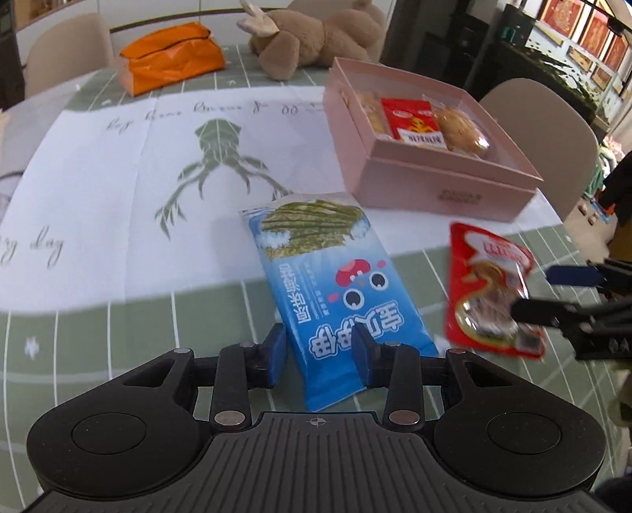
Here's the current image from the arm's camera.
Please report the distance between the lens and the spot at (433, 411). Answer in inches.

5.9 inches

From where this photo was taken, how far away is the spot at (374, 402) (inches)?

6.2 inches

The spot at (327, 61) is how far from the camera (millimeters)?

416 millimeters

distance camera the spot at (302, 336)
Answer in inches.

6.2 inches

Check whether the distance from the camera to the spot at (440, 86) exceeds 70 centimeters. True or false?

False

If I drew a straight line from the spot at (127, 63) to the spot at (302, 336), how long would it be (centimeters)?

40.1 centimeters

